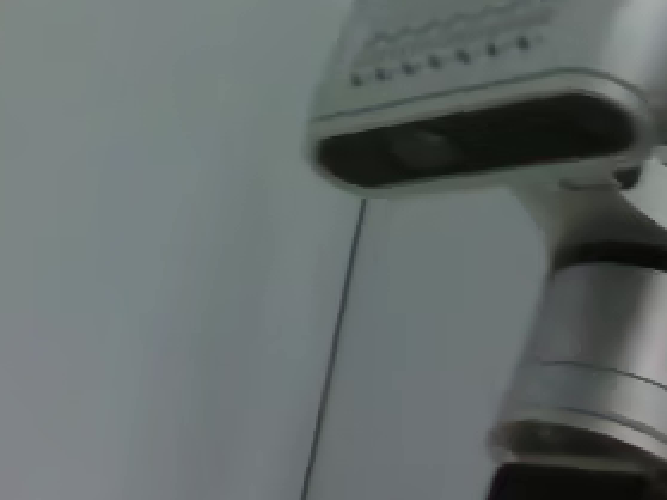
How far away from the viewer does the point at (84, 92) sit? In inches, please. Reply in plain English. The camera is separated from the point at (84, 92) by 27.1 inches.
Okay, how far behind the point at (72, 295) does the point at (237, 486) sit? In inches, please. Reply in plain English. With the point at (72, 295) set to zero depth, the point at (237, 486) sits at 6.4 inches.
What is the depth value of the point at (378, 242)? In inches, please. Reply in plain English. In camera coordinates, the point at (378, 242) has a depth of 36.7 inches.
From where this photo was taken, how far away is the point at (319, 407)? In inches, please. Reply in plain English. The distance between the lens and the point at (319, 407) is 36.9 inches.
